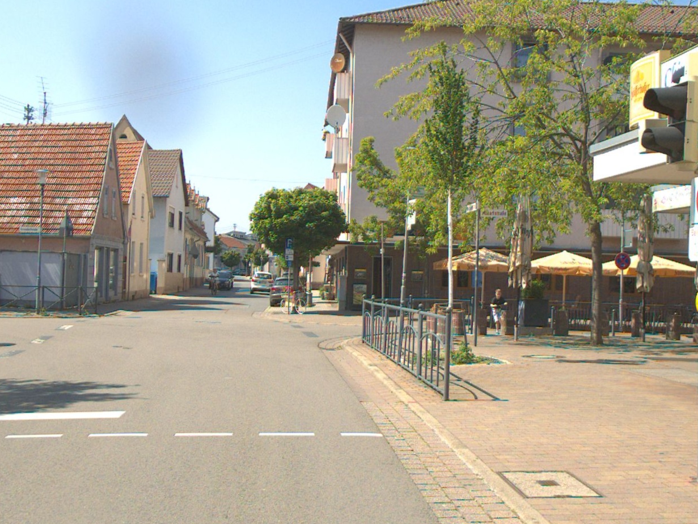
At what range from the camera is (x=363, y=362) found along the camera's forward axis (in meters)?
16.1

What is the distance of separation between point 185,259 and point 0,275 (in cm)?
3333

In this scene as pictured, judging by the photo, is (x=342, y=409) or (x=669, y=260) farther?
(x=669, y=260)

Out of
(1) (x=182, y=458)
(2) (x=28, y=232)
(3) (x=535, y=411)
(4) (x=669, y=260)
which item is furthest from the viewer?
(4) (x=669, y=260)

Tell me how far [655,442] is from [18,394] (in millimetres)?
7778

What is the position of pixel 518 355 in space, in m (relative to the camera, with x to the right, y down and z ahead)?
(3.03, 1.59, 16.49)

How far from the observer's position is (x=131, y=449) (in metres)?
7.48

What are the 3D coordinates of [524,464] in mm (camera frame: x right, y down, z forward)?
(1362, 1494, 7177)

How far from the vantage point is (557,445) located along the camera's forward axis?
7856mm

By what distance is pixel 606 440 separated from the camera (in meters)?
8.11

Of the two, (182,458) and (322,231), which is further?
(322,231)

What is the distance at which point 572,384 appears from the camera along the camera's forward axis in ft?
39.8

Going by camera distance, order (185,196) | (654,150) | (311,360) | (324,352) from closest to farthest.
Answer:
(654,150), (311,360), (324,352), (185,196)

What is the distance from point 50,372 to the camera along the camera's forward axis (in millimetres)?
14377

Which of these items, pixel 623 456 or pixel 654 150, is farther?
pixel 623 456

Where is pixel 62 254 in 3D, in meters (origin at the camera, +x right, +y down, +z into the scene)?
(-10.36, -0.25, 32.70)

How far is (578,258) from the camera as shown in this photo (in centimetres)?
3465

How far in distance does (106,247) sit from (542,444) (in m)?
34.5

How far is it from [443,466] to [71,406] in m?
5.03

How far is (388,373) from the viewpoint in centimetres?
1363

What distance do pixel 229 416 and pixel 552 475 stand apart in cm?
374

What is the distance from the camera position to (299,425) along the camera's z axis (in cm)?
879

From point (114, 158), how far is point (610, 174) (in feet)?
105
